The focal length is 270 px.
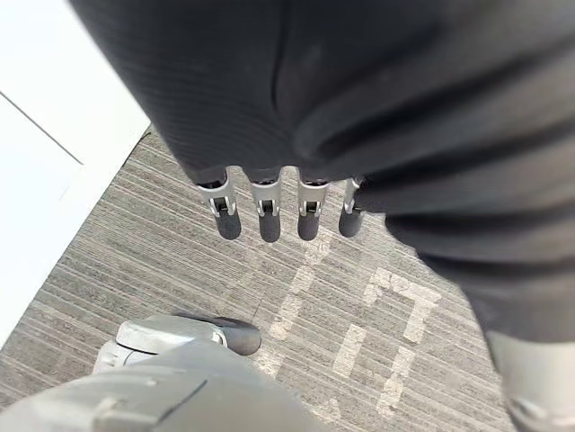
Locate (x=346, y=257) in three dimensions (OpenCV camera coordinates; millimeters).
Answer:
(121, 82, 634)

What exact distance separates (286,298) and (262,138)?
555mm

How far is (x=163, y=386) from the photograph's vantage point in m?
0.159

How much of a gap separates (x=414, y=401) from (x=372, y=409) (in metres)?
0.102

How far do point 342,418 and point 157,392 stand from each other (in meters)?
0.572

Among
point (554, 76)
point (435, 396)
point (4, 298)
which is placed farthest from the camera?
point (435, 396)

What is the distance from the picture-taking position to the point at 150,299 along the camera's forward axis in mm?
570

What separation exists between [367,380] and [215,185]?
2.075 feet

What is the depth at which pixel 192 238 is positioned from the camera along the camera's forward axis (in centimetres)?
60.4

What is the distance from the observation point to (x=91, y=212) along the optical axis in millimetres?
587

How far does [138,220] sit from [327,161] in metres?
0.622

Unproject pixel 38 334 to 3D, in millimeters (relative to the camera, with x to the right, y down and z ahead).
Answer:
(-506, 221, 533)

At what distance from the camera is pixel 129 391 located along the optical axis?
148mm

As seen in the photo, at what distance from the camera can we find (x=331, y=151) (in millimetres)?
70

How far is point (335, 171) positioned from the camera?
0.076 meters

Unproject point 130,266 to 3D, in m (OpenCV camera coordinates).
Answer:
(-0.344, 0.093, 0.574)

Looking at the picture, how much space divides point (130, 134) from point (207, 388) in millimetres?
603

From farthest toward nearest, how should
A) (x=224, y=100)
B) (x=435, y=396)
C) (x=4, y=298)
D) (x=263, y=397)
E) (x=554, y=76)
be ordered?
(x=435, y=396), (x=4, y=298), (x=263, y=397), (x=224, y=100), (x=554, y=76)

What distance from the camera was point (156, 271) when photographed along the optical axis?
1.905 ft

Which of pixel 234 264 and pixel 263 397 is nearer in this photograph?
pixel 263 397

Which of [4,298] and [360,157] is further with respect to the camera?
[4,298]

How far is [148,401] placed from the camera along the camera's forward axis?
0.138 meters

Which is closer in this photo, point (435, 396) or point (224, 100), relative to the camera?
point (224, 100)
